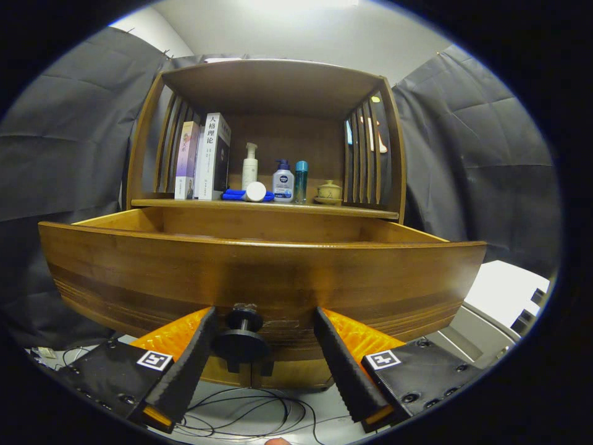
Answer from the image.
the spot at pixel (207,121) depth estimate (cm) = 42.5
depth of the spot at pixel (147,266) (cm) = 12.1
3D distance between the spot at pixel (336,179) and the spot at pixel (239,106) (cm) = 44.9
distance from the spot at pixel (149,245) to the spot at pixel (217,197) (cm) = 41.5
measured depth of the spot at pixel (336,179) (cm) = 70.4
